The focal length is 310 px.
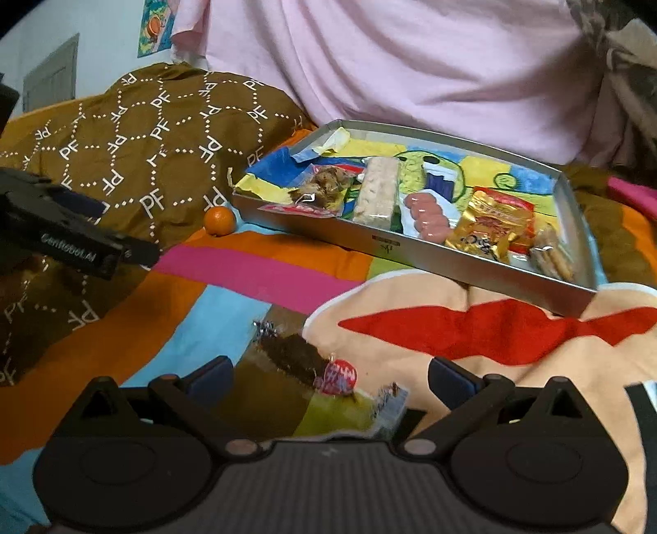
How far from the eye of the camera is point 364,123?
41.7cm

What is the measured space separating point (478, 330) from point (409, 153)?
0.29m

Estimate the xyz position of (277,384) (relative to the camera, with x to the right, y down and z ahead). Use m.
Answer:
(-0.035, 0.065, 0.190)

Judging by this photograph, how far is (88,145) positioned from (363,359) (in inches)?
17.60

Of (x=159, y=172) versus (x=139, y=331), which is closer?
(x=139, y=331)

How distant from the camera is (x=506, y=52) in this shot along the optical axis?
329 millimetres

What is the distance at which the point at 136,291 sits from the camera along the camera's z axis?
244 mm

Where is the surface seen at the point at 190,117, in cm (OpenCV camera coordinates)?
(-19.0, -22.8, 33.6)

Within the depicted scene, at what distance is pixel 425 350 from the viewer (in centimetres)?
21.0

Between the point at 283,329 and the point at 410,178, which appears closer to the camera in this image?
the point at 283,329

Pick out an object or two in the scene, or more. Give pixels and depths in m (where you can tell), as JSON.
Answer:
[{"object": "pale wall", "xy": [102, 37]}, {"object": "bright patchwork blanket", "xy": [255, 275], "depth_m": 0.254}, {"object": "small colourful poster", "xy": [153, 29]}, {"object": "tray", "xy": [386, 246], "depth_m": 0.243}]

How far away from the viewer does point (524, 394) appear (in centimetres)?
7.6

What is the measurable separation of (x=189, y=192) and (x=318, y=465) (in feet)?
1.09

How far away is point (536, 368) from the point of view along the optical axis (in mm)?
157

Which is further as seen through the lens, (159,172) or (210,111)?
(210,111)

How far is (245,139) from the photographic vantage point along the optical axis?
0.35 meters

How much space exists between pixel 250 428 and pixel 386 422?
0.270 ft

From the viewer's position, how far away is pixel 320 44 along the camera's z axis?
41.3cm
